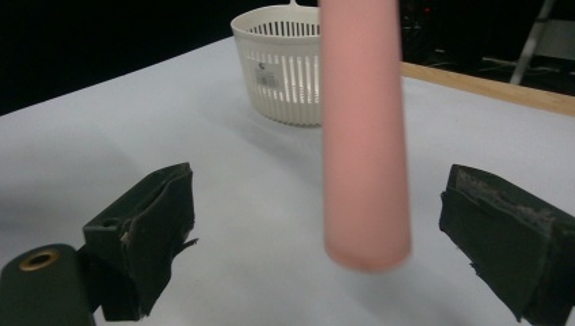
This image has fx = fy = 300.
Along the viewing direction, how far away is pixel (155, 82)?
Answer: 18.9 in
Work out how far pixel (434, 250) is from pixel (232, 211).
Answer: 6.1 in
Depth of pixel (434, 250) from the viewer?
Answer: 8.0 in
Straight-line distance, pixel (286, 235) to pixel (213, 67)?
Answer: 15.0 in
